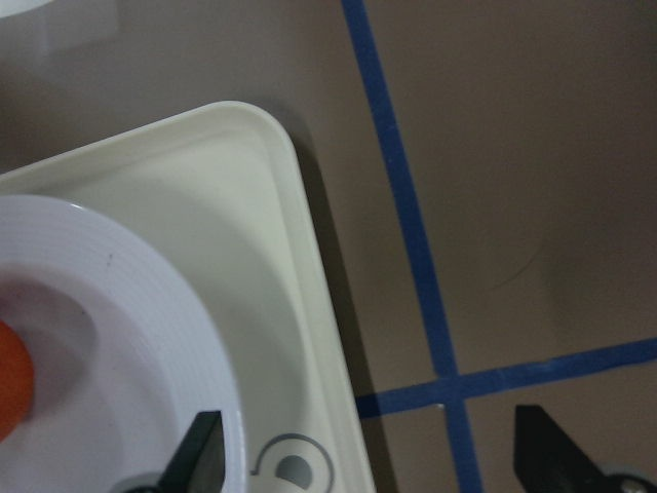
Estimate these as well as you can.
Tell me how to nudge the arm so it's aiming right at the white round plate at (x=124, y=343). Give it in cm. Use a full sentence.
Move the gripper 10.9 centimeters to the left and 0.4 centimeters up.

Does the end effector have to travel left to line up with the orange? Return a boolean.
true

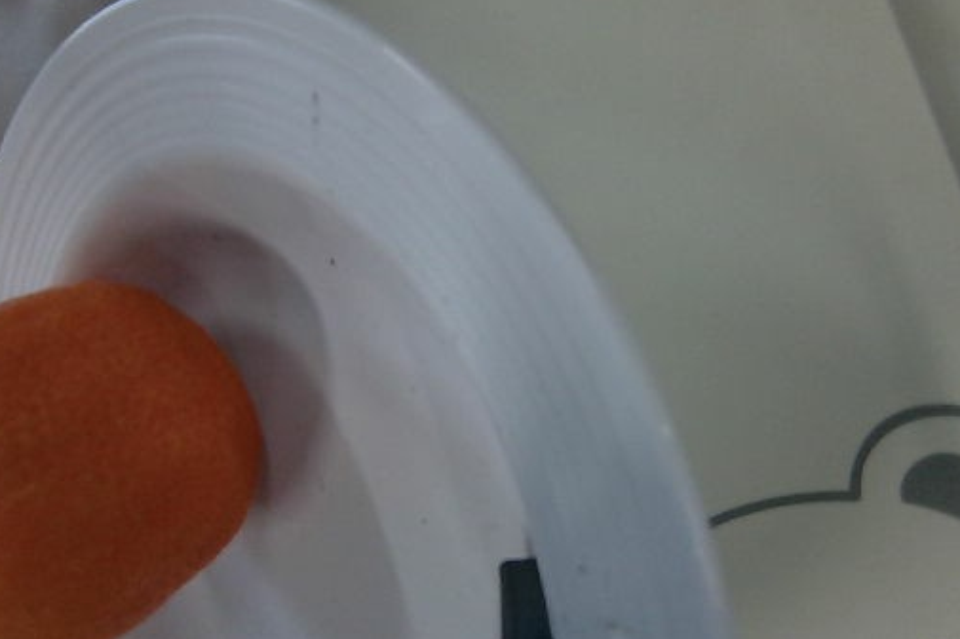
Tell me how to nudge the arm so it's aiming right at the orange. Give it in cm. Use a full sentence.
Move the gripper 9.6 centimeters to the left and 2.7 centimeters up.

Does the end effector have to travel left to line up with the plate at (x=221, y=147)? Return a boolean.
true

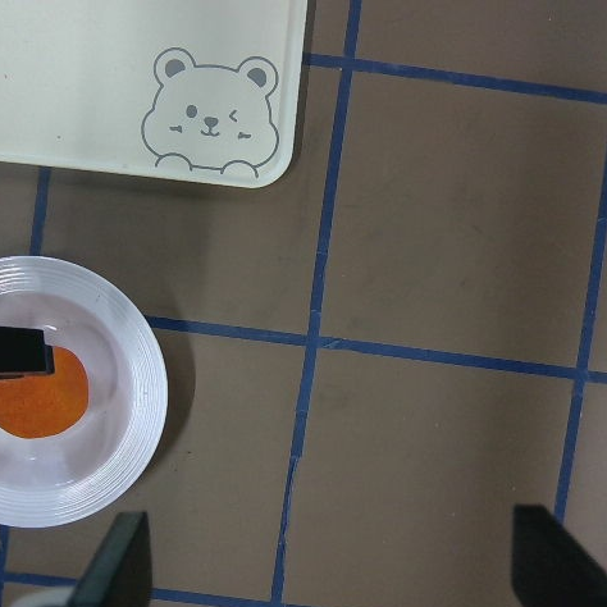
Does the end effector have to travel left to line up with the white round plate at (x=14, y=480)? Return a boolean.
true

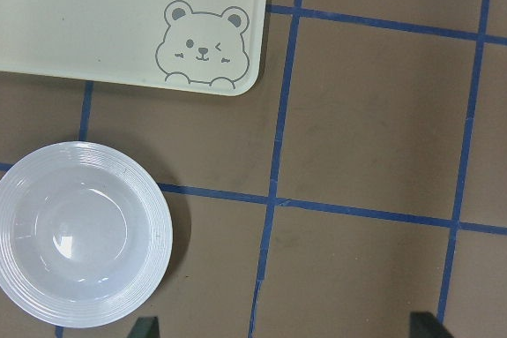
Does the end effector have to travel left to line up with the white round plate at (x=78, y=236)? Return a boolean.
true

